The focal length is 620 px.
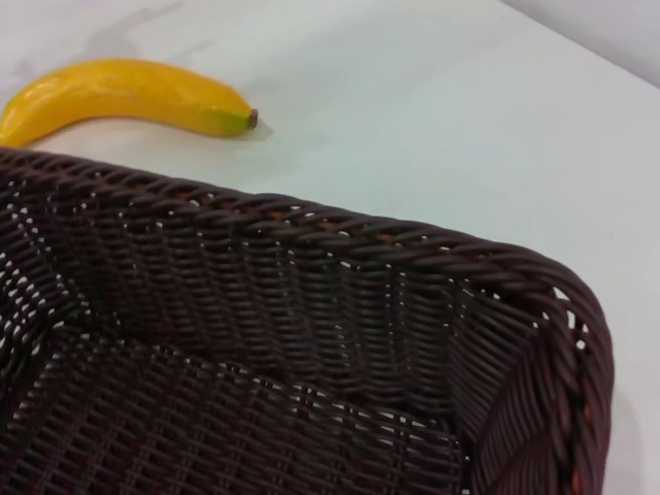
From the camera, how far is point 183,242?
10.52 inches

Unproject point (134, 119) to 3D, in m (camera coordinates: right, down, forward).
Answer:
(-0.153, -0.098, 0.476)

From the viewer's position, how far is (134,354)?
0.34 meters

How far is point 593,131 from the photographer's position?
423 millimetres

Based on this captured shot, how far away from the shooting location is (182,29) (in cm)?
54.8

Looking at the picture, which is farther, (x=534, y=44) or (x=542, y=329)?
(x=534, y=44)

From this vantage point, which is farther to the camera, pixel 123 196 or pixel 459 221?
pixel 459 221

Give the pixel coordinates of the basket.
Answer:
[310,299]

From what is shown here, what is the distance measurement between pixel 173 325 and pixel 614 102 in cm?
33.0

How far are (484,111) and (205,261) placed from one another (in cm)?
25.8

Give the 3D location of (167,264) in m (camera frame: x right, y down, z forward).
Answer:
(-0.076, 0.007, 0.282)

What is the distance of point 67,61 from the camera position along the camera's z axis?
1.755 ft

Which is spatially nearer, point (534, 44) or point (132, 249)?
point (132, 249)

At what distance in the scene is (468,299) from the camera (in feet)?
0.75

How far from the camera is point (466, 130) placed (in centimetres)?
43.5

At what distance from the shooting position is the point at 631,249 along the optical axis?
361 mm

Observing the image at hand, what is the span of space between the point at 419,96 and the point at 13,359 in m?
0.32

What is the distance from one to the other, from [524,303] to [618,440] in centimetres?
12.5
